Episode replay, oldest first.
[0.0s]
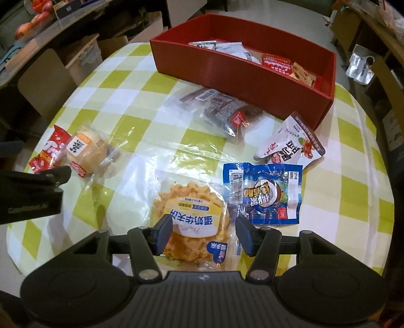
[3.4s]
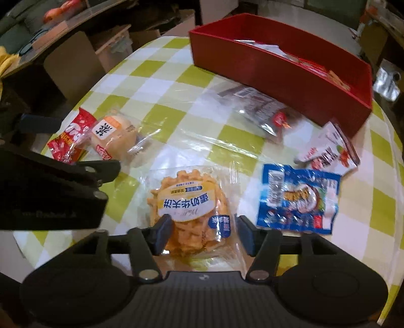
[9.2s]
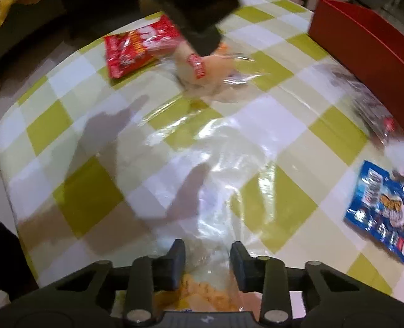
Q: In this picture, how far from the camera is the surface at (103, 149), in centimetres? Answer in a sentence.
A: The estimated depth of the surface at (103, 149) from the camera is 20.0 centimetres.
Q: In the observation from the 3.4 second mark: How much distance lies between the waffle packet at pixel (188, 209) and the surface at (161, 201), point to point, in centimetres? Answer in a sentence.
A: In the real scene, the waffle packet at pixel (188, 209) and the surface at (161, 201) are separated by 2.3 centimetres, point to point.
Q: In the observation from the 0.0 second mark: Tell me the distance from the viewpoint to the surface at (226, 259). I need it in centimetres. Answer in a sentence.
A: The surface at (226, 259) lies at roughly 18.1 centimetres from the camera.
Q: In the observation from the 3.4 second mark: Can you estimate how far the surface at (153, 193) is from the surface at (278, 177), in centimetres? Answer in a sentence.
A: The distance separating the surface at (278, 177) and the surface at (153, 193) is roughly 12.4 centimetres.
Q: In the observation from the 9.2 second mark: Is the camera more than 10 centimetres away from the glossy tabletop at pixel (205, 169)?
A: yes
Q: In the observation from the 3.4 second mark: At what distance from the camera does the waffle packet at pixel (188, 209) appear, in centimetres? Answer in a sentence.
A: Looking through the camera, the waffle packet at pixel (188, 209) is about 13.9 centimetres away.
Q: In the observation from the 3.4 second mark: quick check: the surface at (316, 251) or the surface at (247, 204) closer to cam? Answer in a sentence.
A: Measured from the camera, the closer of the surface at (316, 251) and the surface at (247, 204) is the surface at (316, 251).
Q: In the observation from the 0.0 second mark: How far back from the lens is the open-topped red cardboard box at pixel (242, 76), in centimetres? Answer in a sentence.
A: The distance from the camera to the open-topped red cardboard box at pixel (242, 76) comes out to 21.8 centimetres.
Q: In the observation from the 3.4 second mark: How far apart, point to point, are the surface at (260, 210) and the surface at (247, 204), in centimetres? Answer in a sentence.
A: The segment joining the surface at (260, 210) and the surface at (247, 204) has a length of 1.5 centimetres.
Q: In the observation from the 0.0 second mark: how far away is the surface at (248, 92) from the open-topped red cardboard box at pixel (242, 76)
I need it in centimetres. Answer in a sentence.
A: A straight line from the open-topped red cardboard box at pixel (242, 76) to the surface at (248, 92) would be 2.6 centimetres long.
